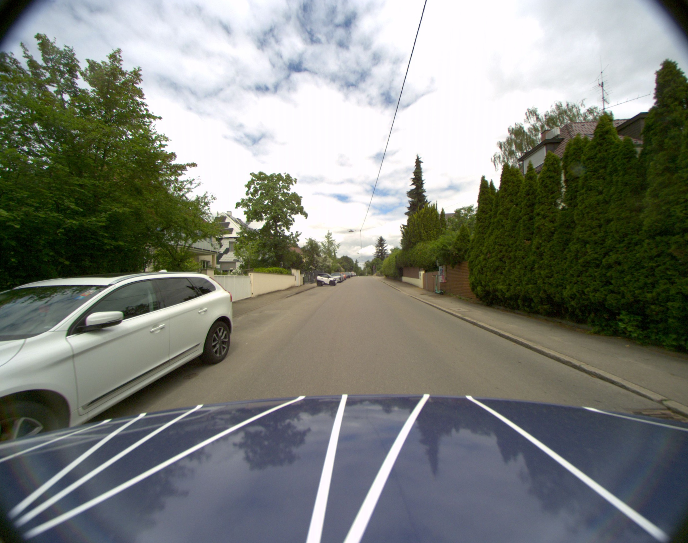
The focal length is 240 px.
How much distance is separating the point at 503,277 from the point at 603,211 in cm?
357

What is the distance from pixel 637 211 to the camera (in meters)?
4.58

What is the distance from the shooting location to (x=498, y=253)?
334 inches

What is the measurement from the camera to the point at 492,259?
8824 millimetres

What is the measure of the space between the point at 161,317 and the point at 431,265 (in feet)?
61.5

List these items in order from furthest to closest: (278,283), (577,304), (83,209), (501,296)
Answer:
(278,283) → (501,296) → (83,209) → (577,304)

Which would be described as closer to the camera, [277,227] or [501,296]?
[501,296]

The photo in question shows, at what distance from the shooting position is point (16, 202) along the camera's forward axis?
427 centimetres

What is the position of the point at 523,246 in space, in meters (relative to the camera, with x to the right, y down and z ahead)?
(5.39, -0.84, 7.31)

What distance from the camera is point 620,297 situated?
4.70 meters

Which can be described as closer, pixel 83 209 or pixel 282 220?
pixel 83 209

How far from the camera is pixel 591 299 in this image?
5.23 meters

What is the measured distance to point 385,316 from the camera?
888cm

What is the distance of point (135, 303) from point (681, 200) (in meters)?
8.32

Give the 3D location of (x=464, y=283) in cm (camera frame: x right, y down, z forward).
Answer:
(599, 47, 1212)

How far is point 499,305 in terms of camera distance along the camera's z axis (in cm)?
902

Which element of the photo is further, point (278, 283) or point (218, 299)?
point (278, 283)

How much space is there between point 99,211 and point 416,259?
1805cm

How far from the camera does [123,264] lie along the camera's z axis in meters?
7.01

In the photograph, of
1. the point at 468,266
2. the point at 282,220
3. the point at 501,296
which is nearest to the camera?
the point at 501,296

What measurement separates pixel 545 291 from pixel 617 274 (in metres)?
1.76

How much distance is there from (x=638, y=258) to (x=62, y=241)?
12.2 meters

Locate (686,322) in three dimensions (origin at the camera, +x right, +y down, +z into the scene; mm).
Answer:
(5372, 753, 3807)
